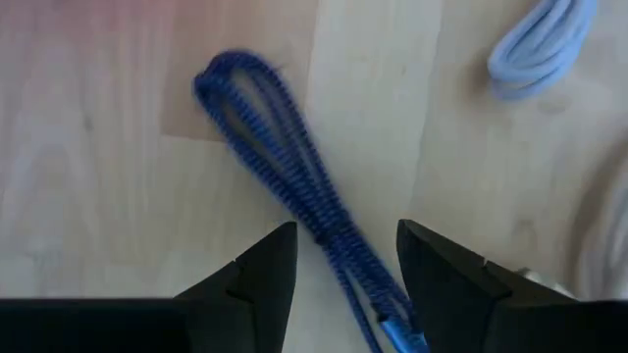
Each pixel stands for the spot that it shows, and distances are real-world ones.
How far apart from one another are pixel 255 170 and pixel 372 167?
0.044m

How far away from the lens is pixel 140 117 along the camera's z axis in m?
0.109

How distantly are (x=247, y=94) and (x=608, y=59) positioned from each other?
151 mm

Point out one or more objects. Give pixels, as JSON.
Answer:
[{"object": "dark blue braided USB cable", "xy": [285, 168]}]

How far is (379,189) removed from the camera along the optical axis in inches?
4.86

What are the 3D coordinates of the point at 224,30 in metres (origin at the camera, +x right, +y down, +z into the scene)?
(-0.032, -0.052, 0.111)

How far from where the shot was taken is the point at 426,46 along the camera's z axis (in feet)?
0.399

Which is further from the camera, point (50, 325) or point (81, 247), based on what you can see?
point (81, 247)

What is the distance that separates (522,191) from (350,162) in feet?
0.247

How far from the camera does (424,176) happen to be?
126mm

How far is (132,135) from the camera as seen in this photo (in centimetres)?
10.9

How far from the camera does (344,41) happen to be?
0.117 metres

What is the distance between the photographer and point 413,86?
12.2 centimetres

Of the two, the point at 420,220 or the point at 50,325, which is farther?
the point at 420,220

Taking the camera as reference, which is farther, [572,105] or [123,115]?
[572,105]

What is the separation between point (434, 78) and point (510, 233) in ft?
0.238

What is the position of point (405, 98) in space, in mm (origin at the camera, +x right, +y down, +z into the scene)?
(35, -31, 122)

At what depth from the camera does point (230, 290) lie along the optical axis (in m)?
0.060
